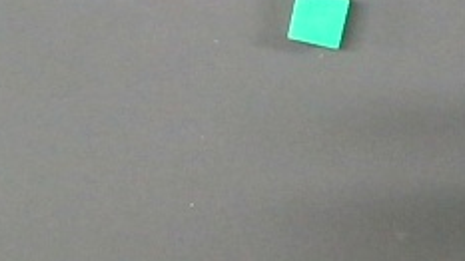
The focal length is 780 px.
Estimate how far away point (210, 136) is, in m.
0.57
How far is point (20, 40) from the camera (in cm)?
56.2
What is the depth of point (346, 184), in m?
0.58
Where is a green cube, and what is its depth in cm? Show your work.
Location: (320, 10)
Endpoints: (291, 12), (344, 23)
Size in pixels = √((344 − 291)² + (23 − 12)²) = 54 px
True size ≈ 3.7 cm
Distance from the camera = focal length × true size ÷ size in pixels = 780 × 3.7 ÷ 54 = 53.4 cm
